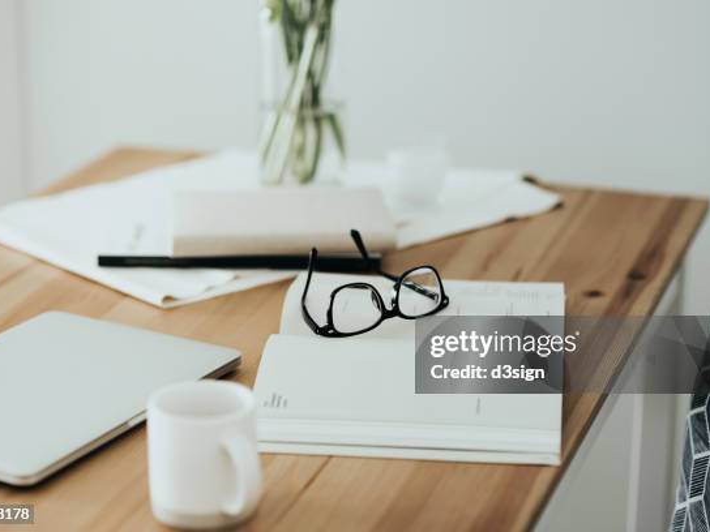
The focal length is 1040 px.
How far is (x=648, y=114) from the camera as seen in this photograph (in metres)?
2.02

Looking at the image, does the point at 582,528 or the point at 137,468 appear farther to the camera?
the point at 582,528

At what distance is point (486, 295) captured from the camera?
106 centimetres

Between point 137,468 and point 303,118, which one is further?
point 303,118

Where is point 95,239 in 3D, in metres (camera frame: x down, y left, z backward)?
(-0.03, 0.32, -1.29)

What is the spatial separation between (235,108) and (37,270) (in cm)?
121

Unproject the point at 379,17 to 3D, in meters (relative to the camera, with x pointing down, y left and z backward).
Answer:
(-0.51, -0.05, -2.14)

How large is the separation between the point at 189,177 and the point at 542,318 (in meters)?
0.72

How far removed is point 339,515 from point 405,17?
1561mm

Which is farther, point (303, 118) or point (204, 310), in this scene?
point (303, 118)

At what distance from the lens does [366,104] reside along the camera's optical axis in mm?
2215

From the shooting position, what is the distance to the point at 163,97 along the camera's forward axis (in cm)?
242

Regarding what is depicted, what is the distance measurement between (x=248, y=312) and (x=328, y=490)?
368mm

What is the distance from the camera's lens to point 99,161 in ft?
5.39

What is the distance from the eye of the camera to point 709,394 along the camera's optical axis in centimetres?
105

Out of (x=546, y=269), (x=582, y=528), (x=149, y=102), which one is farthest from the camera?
(x=149, y=102)

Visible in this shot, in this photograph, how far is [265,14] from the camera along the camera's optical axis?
4.38 feet

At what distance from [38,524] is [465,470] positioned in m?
0.31

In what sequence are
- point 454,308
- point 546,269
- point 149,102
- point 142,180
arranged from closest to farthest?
1. point 454,308
2. point 546,269
3. point 142,180
4. point 149,102

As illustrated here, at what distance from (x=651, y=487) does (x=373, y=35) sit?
1.12 m

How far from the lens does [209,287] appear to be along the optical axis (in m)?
1.15

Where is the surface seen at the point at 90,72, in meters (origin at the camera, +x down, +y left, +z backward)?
(-0.46, 0.63, -2.47)

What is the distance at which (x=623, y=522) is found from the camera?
203 centimetres
